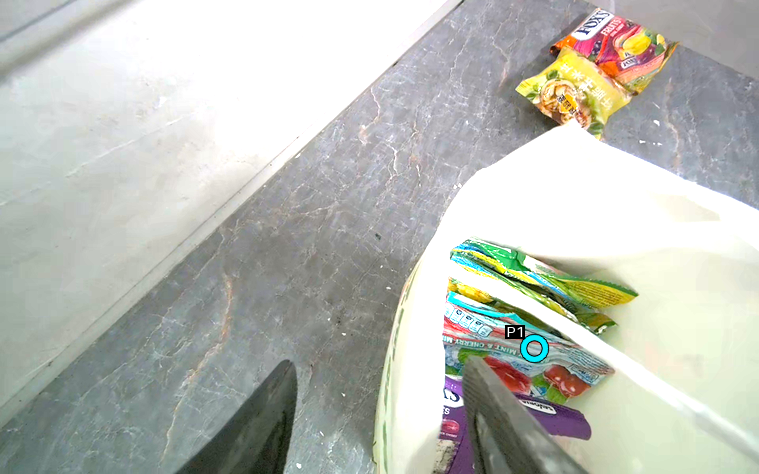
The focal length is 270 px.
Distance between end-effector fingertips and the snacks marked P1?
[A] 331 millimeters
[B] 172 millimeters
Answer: [B] 172 millimeters
